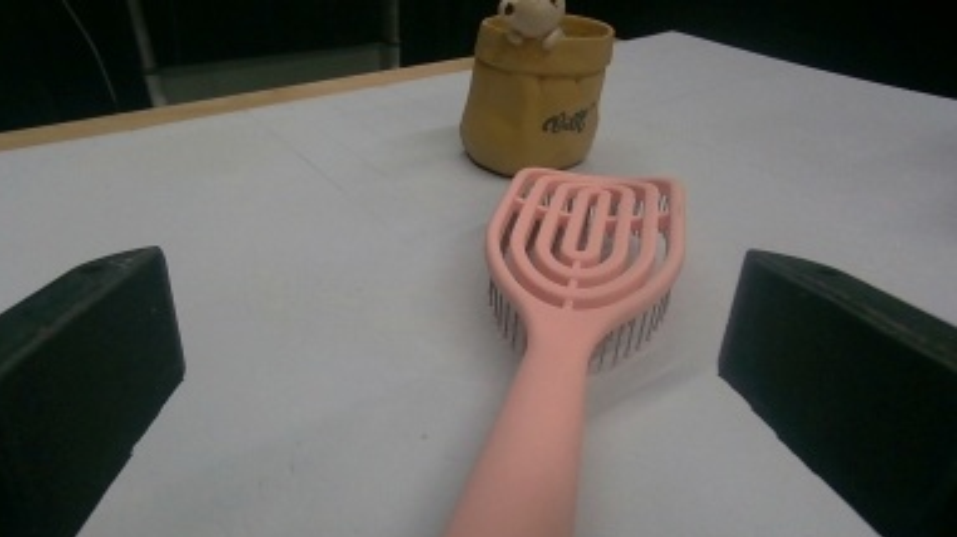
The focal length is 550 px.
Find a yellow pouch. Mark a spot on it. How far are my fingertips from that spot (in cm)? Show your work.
Where the fingertips would meet: at (449, 278), depth ≈ 10.8 cm
Yellow pouch: at (528, 119), depth ≈ 30.4 cm
Forward = object depth − fingertip depth = 30.4 − 10.8 = 19.6 cm
Right of the fingertips ≈ 5.3 cm
Down from the fingertips ≈ -9.8 cm
Distance = √(forward² + right² + down²) = √(19.6² + 5.3² + (-9.8)²) = 22.5 cm
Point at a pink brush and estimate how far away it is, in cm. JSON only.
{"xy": [586, 232], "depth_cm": 21.5}
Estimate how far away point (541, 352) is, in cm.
16.3
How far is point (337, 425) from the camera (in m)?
0.177
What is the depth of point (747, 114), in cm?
43.2
